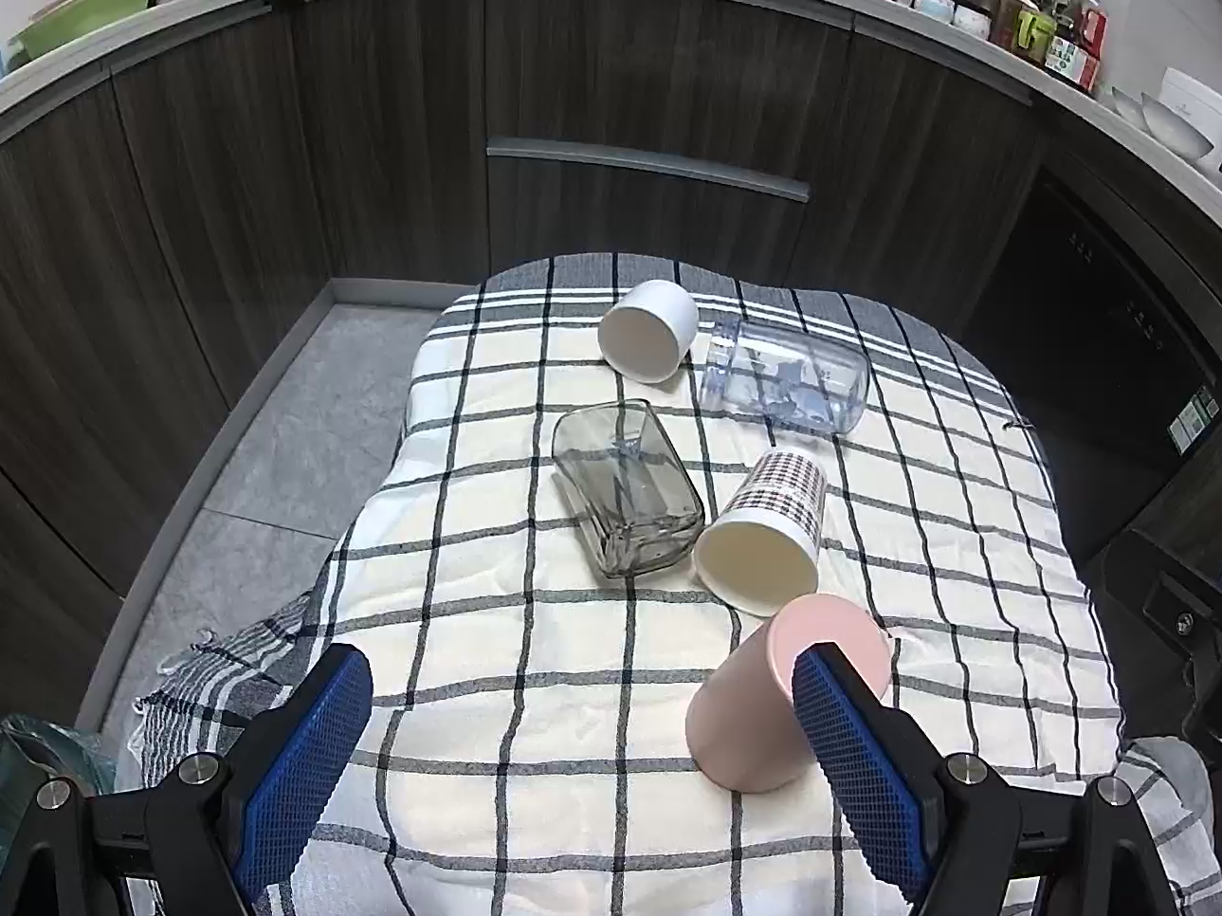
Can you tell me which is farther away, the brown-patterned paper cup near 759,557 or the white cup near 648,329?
white cup
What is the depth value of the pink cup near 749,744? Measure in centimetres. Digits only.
23.4
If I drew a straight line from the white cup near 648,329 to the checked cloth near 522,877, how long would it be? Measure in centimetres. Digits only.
36.3
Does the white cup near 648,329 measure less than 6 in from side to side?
Yep
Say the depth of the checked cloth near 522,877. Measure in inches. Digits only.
9.4
